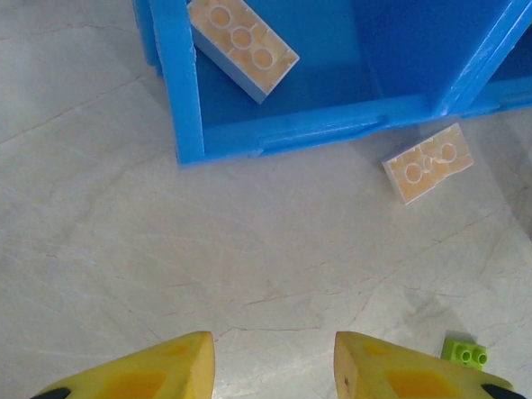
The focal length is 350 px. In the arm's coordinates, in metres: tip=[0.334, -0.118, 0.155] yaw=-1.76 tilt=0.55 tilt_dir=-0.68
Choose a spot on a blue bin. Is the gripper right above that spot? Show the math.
Blue bin: pixel (385, 63)
Going straight down, the gripper lands at: (212, 279)
Offset right in the image ≈ 0.105 m
Offset up in the image ≈ 0.137 m
Image right, in the arm's axes = (cos(yaw), sin(yaw)) = (cos(-1.76), sin(-1.76)) = (-0.188, -0.982)
Image up, in the arm's axes = (-sin(yaw), cos(yaw)) = (0.982, -0.188)
Move = offset right × image right + offset up × image up = 0.105 × (-0.188, -0.982) + 0.137 × (0.982, -0.188) = (0.115, -0.129) m
Target = tip + move = (0.334, -0.118) + (0.115, -0.129) = (0.449, -0.247) m
Length of the move = √(0.115² + (-0.129)²) = 0.173 m
Lined up (within 0.02 m)? 0.173 ≥ 0.02, so no
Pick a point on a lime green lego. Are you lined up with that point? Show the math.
Lime green lego: pixel (465, 353)
Going straight down, the gripper lands at: (212, 279)
Offset right in the image ≈ 0.189 m
Offset up in the image ≈ -0.063 m
Image right, in the arm's axes = (cos(yaw), sin(yaw)) = (cos(-1.76), sin(-1.76)) = (-0.188, -0.982)
Image up, in the arm's axes = (-sin(yaw), cos(yaw)) = (0.982, -0.188)
Move = offset right × image right + offset up × image up = 0.189 × (-0.188, -0.982) + (-0.063) × (0.982, -0.188) = (-0.097, -0.174) m
Target = tip + move = (0.334, -0.118) + (-0.097, -0.174) = (0.237, -0.292) m
Length of the move = √((-0.097)² + (-0.174)²) = 0.199 m
Lined up (within 0.02 m)? 0.199 ≥ 0.02, so no
